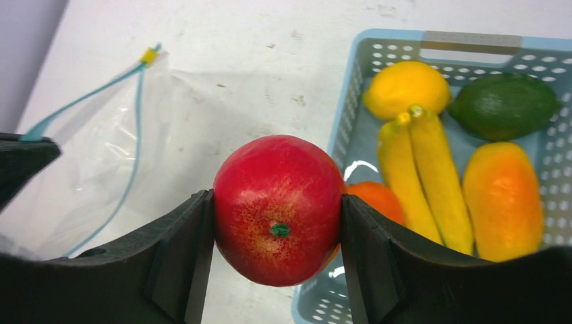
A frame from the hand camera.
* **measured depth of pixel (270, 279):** 130 millimeters
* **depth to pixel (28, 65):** 550 millimeters
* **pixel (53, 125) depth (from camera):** 518 millimeters
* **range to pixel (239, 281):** 372 millimeters
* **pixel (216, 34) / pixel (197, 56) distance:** 45 millimeters
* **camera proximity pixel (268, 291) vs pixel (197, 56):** pixel (268, 291)
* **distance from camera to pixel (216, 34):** 447 millimeters
